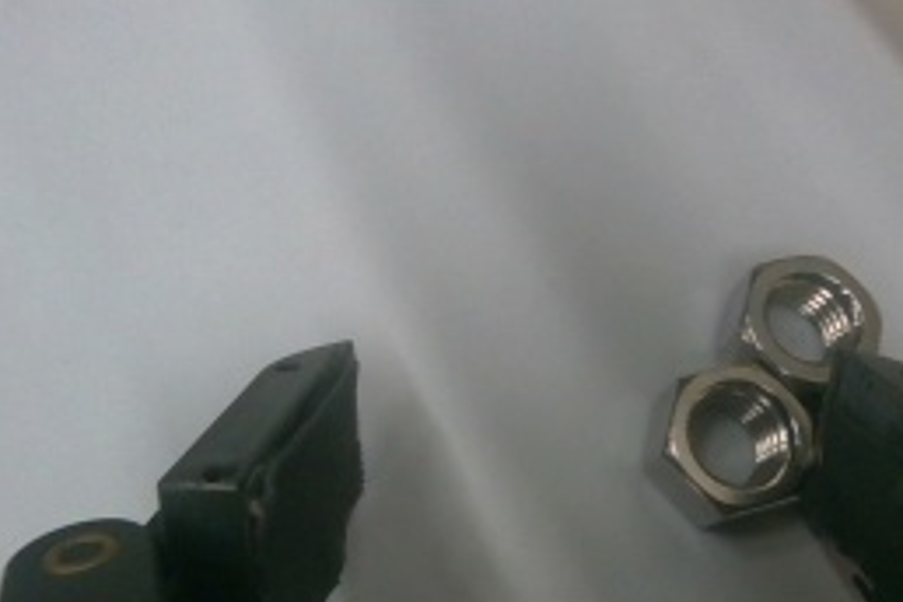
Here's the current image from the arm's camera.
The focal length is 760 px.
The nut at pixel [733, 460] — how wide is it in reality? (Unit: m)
0.022 m.
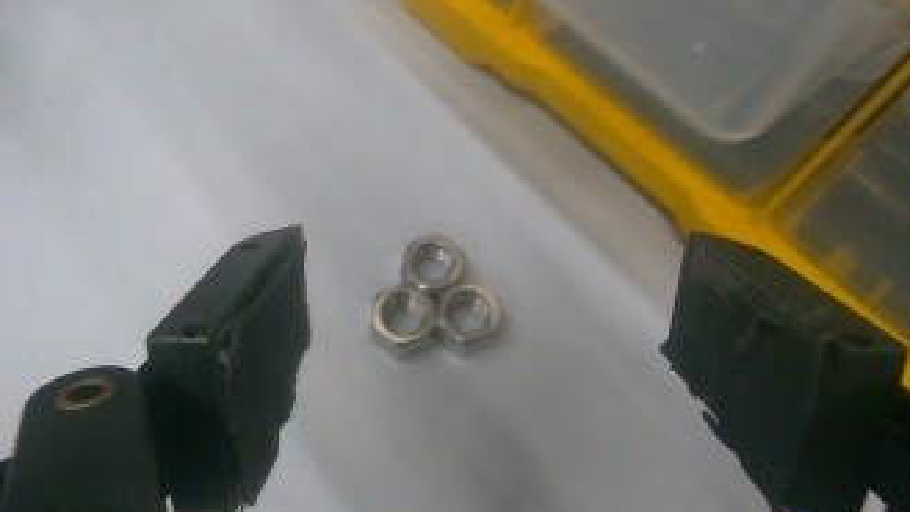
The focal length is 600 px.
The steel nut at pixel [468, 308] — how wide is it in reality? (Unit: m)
0.020 m.
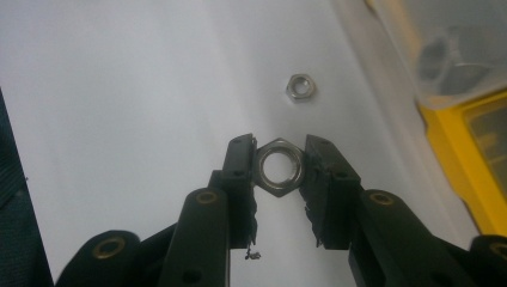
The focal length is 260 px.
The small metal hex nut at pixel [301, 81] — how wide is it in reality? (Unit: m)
0.023 m.
